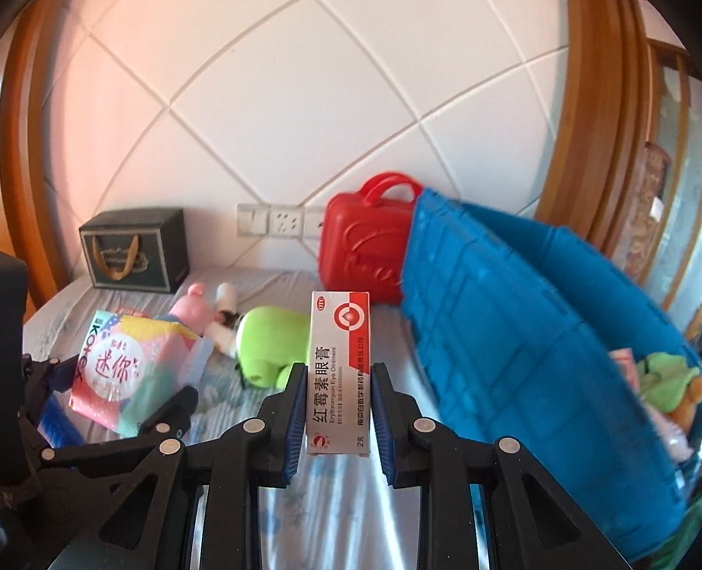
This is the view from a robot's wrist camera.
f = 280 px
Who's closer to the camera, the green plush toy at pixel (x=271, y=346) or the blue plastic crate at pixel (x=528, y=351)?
The blue plastic crate sits closer.
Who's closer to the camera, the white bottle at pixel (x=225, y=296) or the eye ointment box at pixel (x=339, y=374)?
The eye ointment box sits closer.
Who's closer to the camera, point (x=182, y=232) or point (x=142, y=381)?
Point (x=142, y=381) sits closer.
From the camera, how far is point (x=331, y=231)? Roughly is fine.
Its depth is about 57 centimetres.
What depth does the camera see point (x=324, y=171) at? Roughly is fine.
About 62 centimetres.
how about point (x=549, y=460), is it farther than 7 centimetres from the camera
yep
